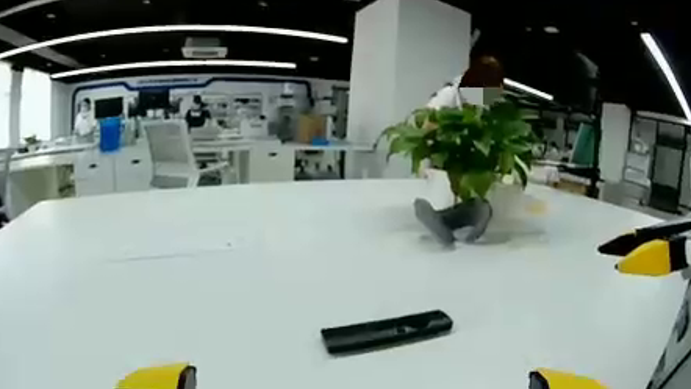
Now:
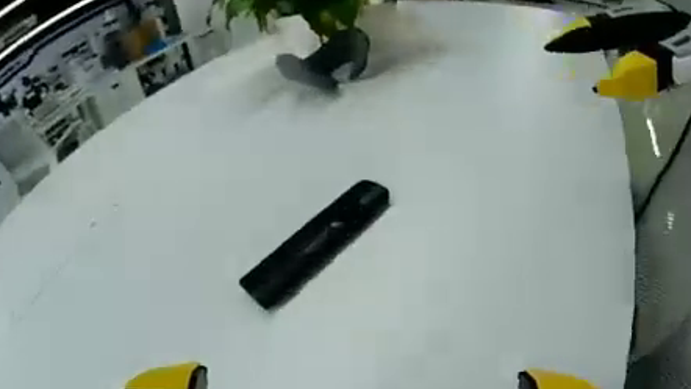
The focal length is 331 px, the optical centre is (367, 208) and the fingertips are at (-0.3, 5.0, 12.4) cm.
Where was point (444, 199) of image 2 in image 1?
[493, 342]
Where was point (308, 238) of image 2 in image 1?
[382, 327]
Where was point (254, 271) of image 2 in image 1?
[334, 329]
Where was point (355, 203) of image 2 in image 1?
[425, 322]
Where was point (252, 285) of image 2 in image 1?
[329, 335]
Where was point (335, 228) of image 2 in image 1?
[405, 330]
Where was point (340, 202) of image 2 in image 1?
[415, 317]
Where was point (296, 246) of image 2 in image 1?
[372, 328]
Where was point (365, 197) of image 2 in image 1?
[434, 321]
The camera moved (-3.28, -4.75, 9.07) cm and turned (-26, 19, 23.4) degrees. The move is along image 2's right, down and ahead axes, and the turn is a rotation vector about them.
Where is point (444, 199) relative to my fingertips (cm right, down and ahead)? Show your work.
Same point in image 1: (493, 342)
Lens distortion: too large to triangulate
Estimated depth ≈ 29.9 cm
Right of the camera = (x - centre x) * depth / focal length = (444 - 367) * 29.9 / 331 = 7.0 cm
Down from the camera = (y - centre y) * depth / focal length = (199 - 208) * 29.9 / 331 = -0.8 cm
Offset = (right, down, depth) - fingertips = (7.0, -0.8, 29.9) - (-0.3, 5.0, 12.4) = (7.3, -5.8, 17.5) cm
Between the fingers? no
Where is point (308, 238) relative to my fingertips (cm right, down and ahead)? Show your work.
Same point in image 1: (382, 327)
Lens distortion: too large to triangulate
Estimated depth ≈ 26.8 cm
Right of the camera = (x - centre x) * depth / focal length = (308 - 367) * 26.8 / 331 = -4.8 cm
Down from the camera = (y - centre y) * depth / focal length = (238 - 208) * 26.8 / 331 = 2.4 cm
Offset = (right, down, depth) - fingertips = (-4.8, 2.4, 26.8) - (-0.3, 5.0, 12.4) = (-4.5, -2.6, 14.4) cm
Between the fingers? no
